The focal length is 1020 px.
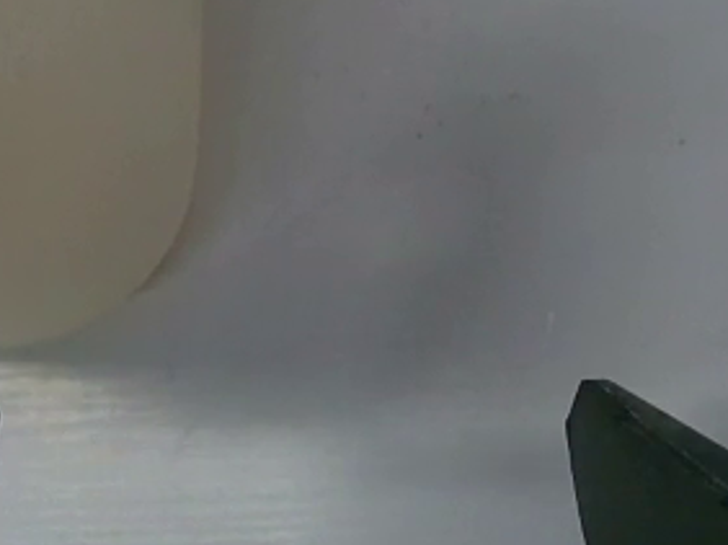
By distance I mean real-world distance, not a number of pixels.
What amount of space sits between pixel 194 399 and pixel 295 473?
3.1cm

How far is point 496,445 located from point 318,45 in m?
0.105

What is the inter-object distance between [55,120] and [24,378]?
0.095 m

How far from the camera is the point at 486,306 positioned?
23.5cm

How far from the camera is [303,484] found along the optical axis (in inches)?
9.43

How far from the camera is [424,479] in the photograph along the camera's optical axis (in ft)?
0.766

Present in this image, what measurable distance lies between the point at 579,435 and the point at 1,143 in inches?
4.25

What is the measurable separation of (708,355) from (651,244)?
2.7 cm

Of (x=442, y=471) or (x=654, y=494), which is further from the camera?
(x=442, y=471)

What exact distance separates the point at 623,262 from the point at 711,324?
0.023 m

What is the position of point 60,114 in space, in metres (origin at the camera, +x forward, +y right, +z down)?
(0.188, -0.057, -0.030)

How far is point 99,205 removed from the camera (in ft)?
0.692

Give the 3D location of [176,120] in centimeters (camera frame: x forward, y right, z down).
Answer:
(23.9, -4.5, -3.6)

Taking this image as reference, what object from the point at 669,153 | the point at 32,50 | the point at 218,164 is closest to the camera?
the point at 32,50

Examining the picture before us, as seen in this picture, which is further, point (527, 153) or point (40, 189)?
point (527, 153)

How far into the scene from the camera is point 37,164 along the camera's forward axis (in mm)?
186

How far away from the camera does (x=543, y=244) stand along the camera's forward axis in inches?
9.18

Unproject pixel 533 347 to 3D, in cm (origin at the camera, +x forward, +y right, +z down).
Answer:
(23.1, 3.8, 1.7)

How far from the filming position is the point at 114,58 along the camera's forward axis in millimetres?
203

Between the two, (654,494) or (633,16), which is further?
(633,16)

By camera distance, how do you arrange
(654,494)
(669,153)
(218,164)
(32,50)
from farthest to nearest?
(218,164), (669,153), (32,50), (654,494)

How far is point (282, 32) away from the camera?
0.828 ft

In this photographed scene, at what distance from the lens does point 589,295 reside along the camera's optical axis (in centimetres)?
23.0
